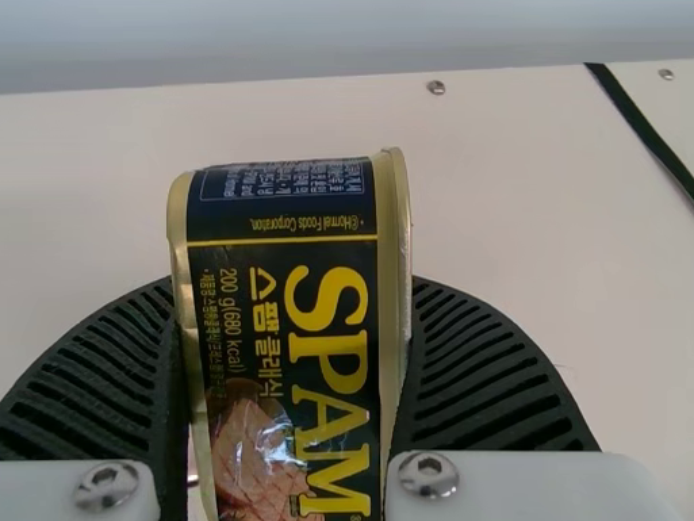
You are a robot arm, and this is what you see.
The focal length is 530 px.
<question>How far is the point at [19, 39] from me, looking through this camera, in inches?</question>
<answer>about 13.0in</answer>
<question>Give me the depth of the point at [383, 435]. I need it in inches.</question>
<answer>about 4.5in</answer>
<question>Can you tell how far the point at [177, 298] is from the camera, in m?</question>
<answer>about 0.108m</answer>
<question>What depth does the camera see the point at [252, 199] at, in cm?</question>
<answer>about 10.7cm</answer>
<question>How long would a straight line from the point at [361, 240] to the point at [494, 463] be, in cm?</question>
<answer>about 5.1cm</answer>
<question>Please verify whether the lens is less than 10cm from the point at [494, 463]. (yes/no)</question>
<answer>yes</answer>
